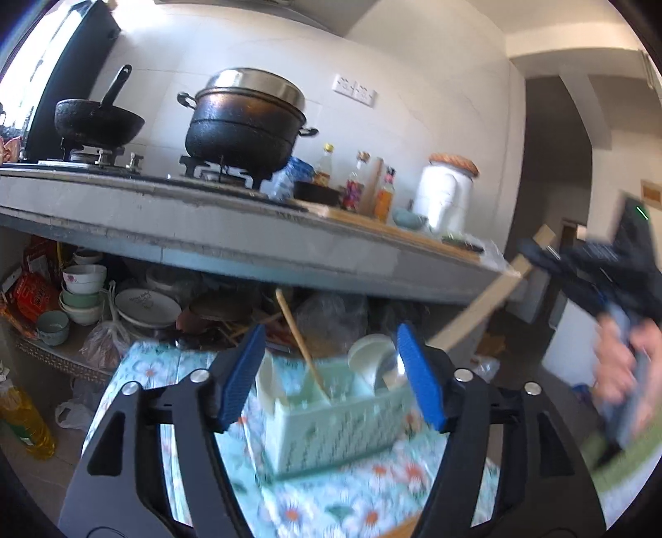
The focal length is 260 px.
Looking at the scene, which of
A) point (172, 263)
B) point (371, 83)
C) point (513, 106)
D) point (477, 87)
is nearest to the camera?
point (172, 263)

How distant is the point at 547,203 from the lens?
331.3cm

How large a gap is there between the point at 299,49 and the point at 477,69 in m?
1.129

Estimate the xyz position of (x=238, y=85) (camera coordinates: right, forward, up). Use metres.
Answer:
(-0.190, 0.399, 0.360)

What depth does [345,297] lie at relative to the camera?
2.298ft

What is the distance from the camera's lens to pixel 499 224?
1397mm

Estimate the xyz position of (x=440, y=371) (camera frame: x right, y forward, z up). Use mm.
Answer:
(42, 86, -42)

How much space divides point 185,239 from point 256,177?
1.065 ft

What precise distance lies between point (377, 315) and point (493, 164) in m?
1.219

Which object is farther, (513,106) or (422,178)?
(513,106)

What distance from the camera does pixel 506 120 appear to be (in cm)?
121.8

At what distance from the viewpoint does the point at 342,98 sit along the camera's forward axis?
853 millimetres

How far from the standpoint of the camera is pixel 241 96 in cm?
40.8

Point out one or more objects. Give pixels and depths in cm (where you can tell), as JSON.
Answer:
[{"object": "mint-green utensil basket", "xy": [331, 422], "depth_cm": 22.2}, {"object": "wok", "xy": [97, 120]}, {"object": "grey kitchen counter", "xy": [248, 244], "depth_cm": 33.2}, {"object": "yellow oil bottle", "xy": [25, 422]}, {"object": "wooden chopstick", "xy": [296, 335]}, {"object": "black pot", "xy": [248, 124], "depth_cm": 43.4}]

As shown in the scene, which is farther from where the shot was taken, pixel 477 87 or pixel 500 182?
pixel 500 182

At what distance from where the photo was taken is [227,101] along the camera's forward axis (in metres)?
0.406

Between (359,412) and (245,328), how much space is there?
0.435m

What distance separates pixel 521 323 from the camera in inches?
138.73
